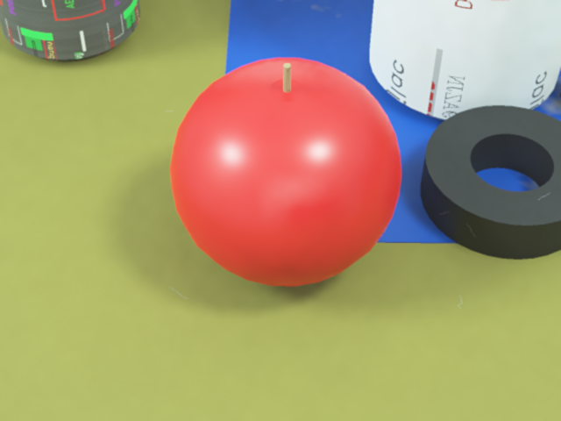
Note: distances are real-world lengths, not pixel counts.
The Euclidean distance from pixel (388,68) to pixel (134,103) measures 0.111 m.
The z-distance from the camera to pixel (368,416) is 0.331 m.
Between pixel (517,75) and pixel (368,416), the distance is 0.158 m.
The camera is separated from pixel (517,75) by 0.407 m.
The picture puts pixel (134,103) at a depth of 0.438 m.
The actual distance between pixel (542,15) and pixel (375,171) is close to 0.111 m.
